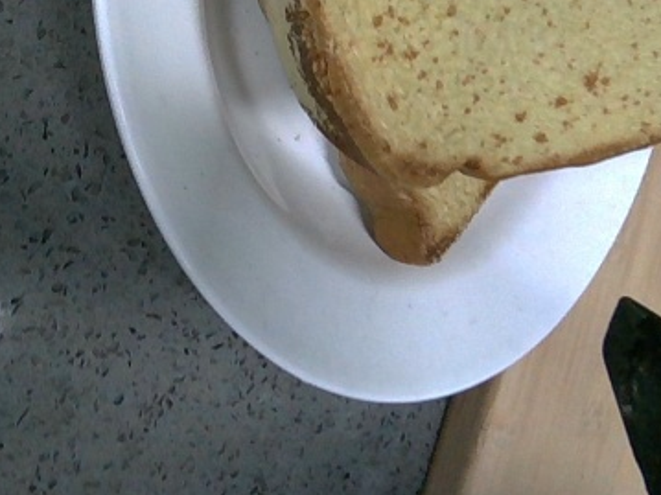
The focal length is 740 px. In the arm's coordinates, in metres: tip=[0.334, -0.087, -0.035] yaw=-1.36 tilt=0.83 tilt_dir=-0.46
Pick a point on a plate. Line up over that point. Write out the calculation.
Plate: pixel (251, 203)
Spot straight below the gripper: (89, 291)
Offset right in the picture: about 0.024 m
Offset up in the picture: about 0.019 m
Picture right, in the arm's axes = (cos(yaw), sin(yaw)) = (cos(-1.36), sin(-1.36)) = (0.209, -0.978)
Picture up, in the arm's axes = (-sin(yaw), cos(yaw)) = (0.978, 0.209)
Move = offset right * picture right + offset up * picture up = 0.024 * (0.209, -0.978) + 0.019 * (0.978, 0.209) = (0.024, -0.020) m
Target = tip + move = (0.334, -0.087) + (0.024, -0.020) = (0.358, -0.107) m
Length of the move = sqrt(0.024^2 + (-0.020)^2) = 0.031 m
Already lined up (within 0.02 m)? 0.031 >= 0.02, so no
